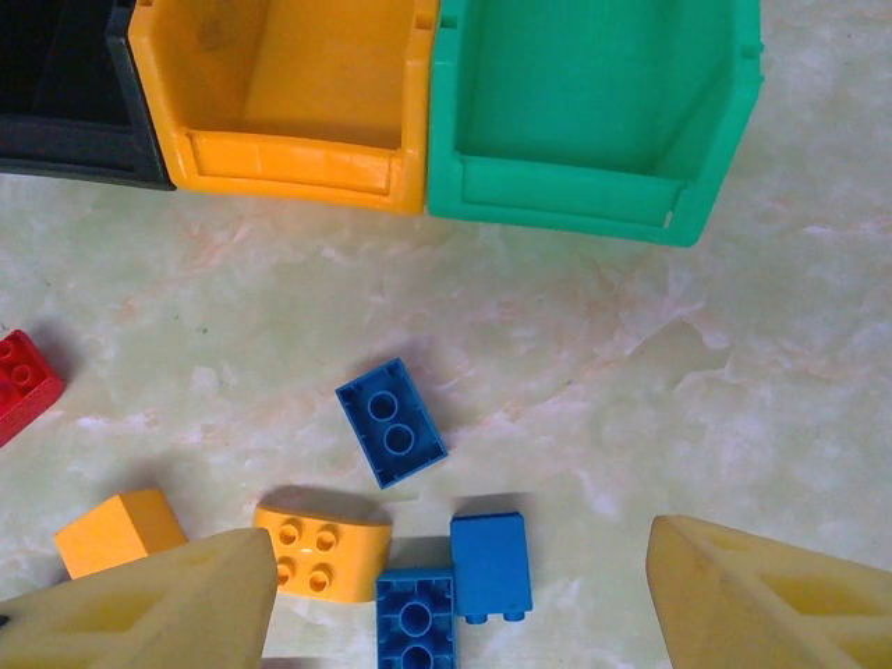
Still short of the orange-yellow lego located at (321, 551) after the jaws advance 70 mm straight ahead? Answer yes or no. yes
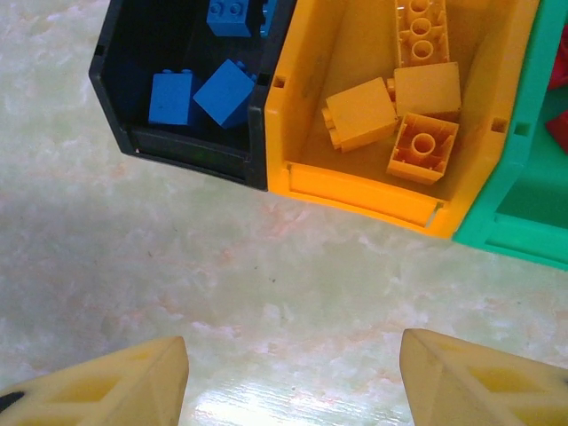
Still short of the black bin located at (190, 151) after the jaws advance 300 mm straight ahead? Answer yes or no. no
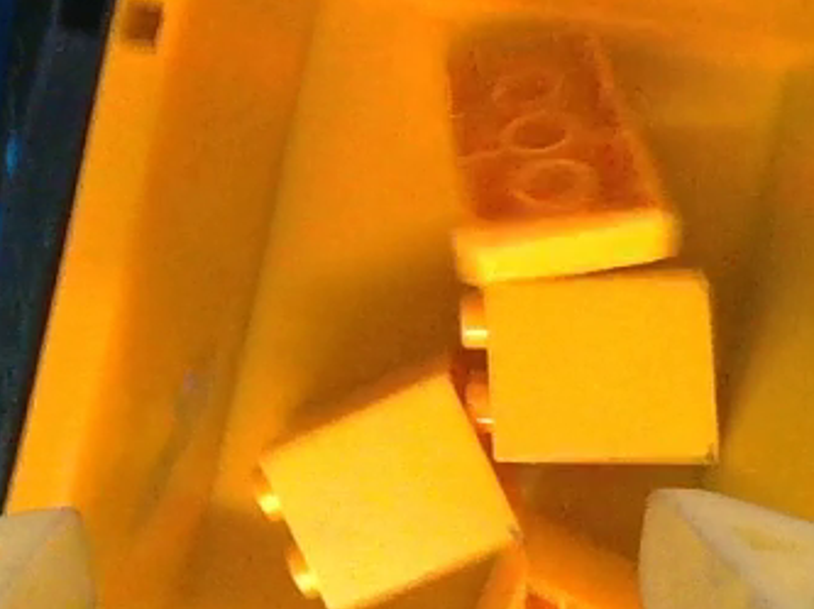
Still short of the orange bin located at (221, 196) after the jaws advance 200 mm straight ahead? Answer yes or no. no
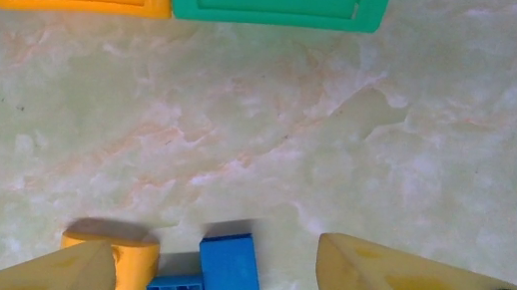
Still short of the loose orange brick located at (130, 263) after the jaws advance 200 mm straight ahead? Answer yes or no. no
